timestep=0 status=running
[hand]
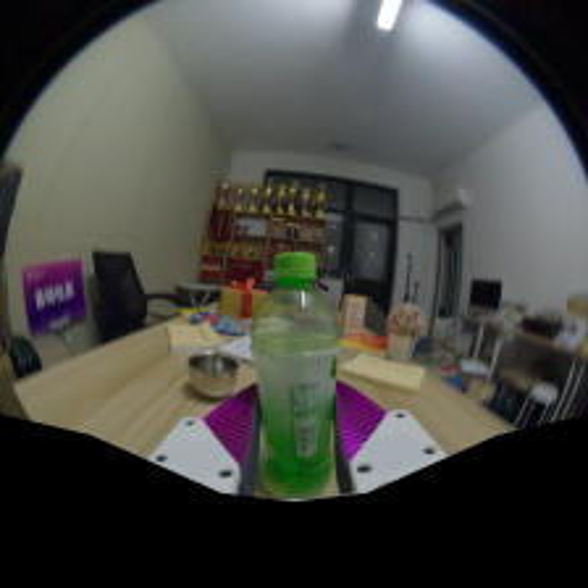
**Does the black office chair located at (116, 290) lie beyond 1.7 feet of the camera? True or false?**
True.

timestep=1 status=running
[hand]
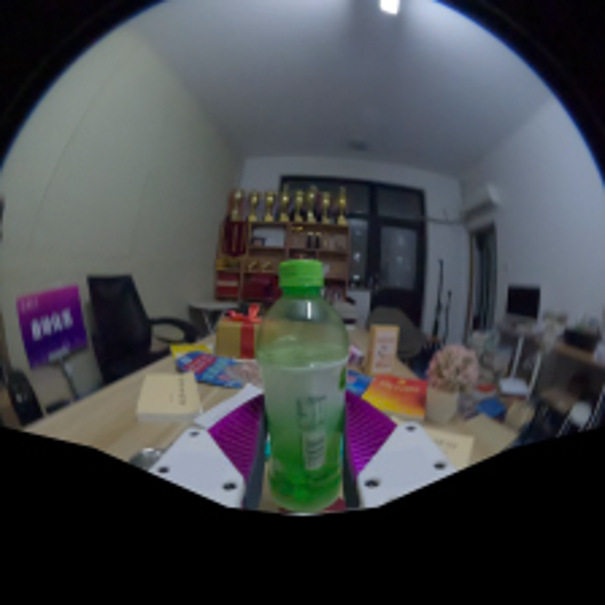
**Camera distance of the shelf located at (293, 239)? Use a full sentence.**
Looking through the camera, the shelf located at (293, 239) is about 9.7 feet away.

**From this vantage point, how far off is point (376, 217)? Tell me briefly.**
The picture puts point (376, 217) at a depth of 10.1 feet.

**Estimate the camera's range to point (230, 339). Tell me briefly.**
In camera coordinates, point (230, 339) has a depth of 2.2 feet.

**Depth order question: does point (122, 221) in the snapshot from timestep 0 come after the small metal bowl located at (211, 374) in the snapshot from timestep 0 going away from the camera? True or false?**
True.

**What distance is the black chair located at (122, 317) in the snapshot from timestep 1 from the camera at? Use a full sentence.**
Measured from the camera, the black chair located at (122, 317) in the snapshot from timestep 1 is 3.6 feet away.

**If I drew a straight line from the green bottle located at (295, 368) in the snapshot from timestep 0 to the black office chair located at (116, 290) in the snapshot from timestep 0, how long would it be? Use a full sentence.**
The segment joining the green bottle located at (295, 368) in the snapshot from timestep 0 and the black office chair located at (116, 290) in the snapshot from timestep 0 has a length of 5.0 feet.

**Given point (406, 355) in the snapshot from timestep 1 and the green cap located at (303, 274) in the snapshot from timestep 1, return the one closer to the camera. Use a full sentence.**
From the camera's viewpoint, the closer of point (406, 355) in the snapshot from timestep 1 and the green cap located at (303, 274) in the snapshot from timestep 1 is the green cap located at (303, 274) in the snapshot from timestep 1.

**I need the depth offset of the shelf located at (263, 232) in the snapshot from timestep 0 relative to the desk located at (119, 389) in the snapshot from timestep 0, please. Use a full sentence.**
With the desk located at (119, 389) in the snapshot from timestep 0 set to zero depth, the shelf located at (263, 232) in the snapshot from timestep 0 sits at 9.4 feet.

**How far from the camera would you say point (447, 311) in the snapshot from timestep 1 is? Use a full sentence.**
The scene depth at point (447, 311) in the snapshot from timestep 1 is 9.8 feet.

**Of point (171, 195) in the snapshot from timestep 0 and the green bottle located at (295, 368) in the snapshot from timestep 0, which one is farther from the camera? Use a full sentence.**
From the camera's viewpoint, the farther of the green bottle located at (295, 368) in the snapshot from timestep 0 and point (171, 195) in the snapshot from timestep 0 is point (171, 195) in the snapshot from timestep 0.

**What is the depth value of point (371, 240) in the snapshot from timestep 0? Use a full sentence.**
Point (371, 240) in the snapshot from timestep 0 lies at roughly 11.1 feet from the camera.

